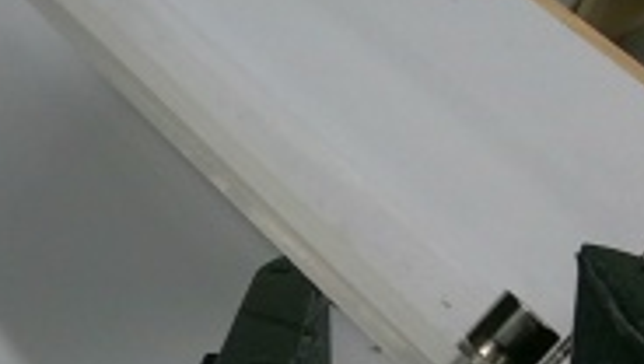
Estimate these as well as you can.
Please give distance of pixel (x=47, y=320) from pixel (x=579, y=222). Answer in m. About 0.234m, straight-line.
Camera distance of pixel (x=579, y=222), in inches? Estimated at 13.8in.
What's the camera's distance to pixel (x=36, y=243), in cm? I'd estimate 27.3cm.
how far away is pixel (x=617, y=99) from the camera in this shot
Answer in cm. It's about 43.4cm away.
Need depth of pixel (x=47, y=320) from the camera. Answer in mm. About 252mm from the camera.
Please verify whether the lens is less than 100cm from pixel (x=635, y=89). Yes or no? yes
